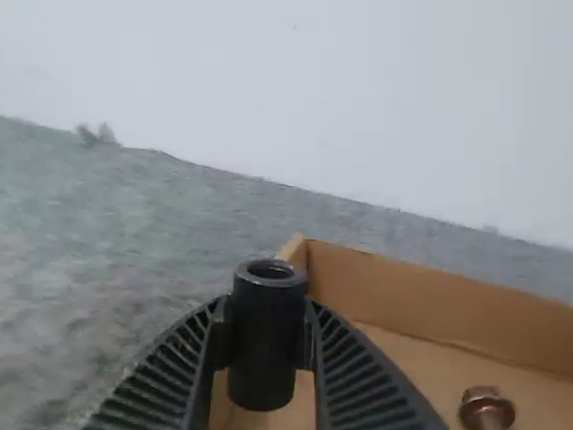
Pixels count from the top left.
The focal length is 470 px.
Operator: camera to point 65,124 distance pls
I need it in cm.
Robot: It's 45.2 cm away.
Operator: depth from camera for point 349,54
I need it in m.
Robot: About 0.338 m.
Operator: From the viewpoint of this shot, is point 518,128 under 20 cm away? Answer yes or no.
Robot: No.
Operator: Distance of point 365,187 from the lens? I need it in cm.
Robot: 38.0 cm or so.
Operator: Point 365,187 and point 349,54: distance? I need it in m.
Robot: Close to 0.105 m.
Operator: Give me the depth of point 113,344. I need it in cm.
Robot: 21.7 cm or so.
